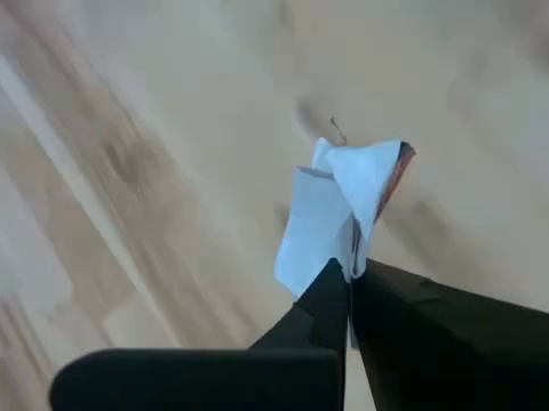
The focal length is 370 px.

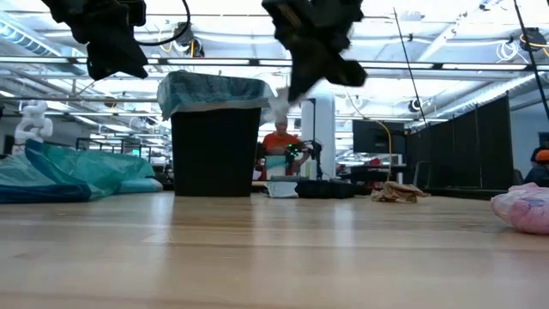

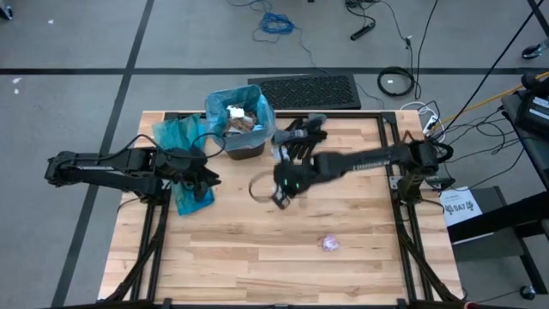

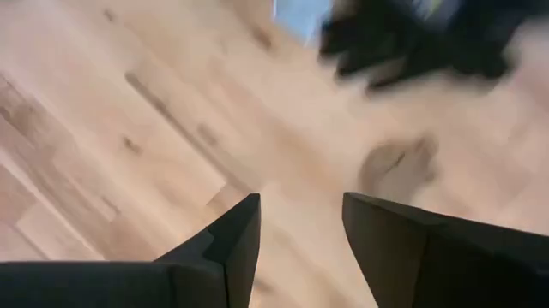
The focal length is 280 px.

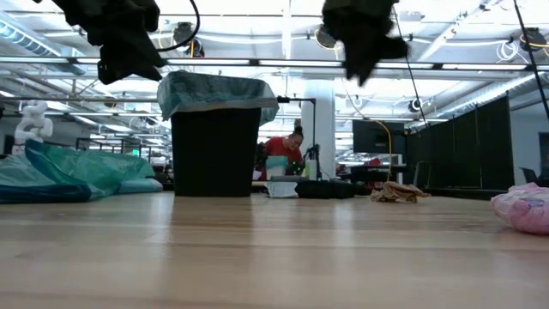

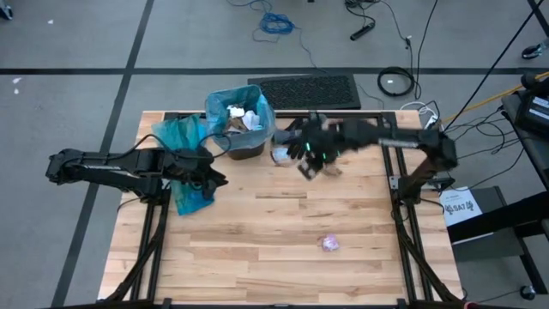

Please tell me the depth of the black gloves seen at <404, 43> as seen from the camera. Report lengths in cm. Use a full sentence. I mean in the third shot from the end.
The black gloves seen at <404, 43> sits 26.7 cm from the camera.

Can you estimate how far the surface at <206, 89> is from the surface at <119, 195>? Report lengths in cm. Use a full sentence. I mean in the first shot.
Taking depth into account, the surface at <119, 195> and the surface at <206, 89> are 11.0 cm apart.

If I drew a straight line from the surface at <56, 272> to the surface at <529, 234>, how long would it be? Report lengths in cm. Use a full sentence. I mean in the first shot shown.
From the surface at <56, 272> to the surface at <529, 234> it is 35.7 cm.

